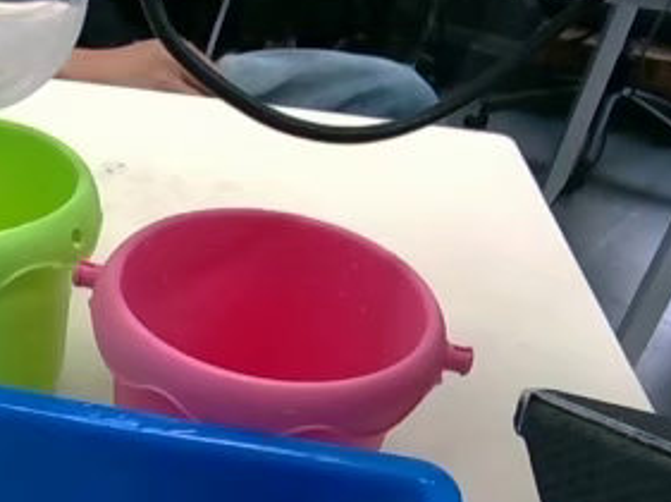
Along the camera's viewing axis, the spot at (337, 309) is 332 mm out.
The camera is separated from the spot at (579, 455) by 90 mm.
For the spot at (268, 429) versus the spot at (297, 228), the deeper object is the spot at (297, 228).
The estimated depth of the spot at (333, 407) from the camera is 253 mm.
